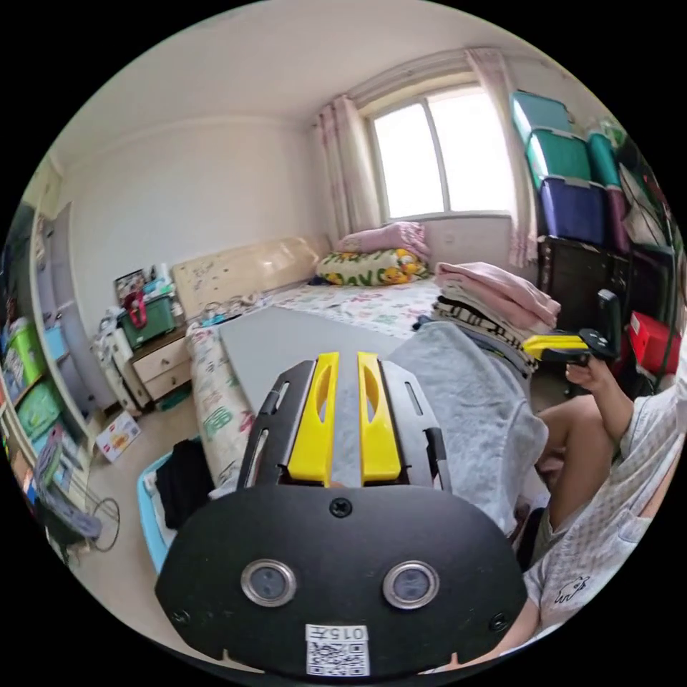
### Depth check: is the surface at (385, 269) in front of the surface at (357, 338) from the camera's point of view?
No

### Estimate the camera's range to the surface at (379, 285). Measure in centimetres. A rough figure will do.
257

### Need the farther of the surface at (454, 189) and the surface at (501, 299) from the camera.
surface at (454, 189)

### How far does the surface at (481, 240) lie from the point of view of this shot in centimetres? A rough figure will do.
224

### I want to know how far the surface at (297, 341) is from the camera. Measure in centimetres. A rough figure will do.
123

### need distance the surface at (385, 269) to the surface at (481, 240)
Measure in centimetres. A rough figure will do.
156

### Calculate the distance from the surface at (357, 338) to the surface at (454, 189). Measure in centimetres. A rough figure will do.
325

